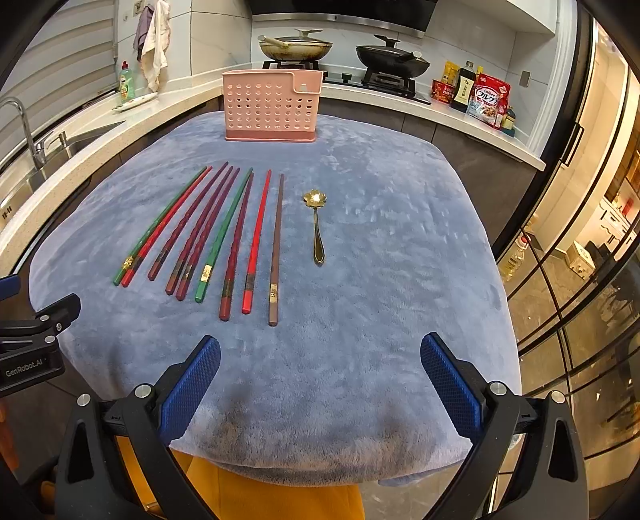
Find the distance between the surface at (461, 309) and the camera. 9.1 inches
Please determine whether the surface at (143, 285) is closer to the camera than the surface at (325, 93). yep
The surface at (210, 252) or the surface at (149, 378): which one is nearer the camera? the surface at (149, 378)
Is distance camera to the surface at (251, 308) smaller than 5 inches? nope
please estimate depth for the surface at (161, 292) 8.1 inches
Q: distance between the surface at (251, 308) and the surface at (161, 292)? 3.8 inches
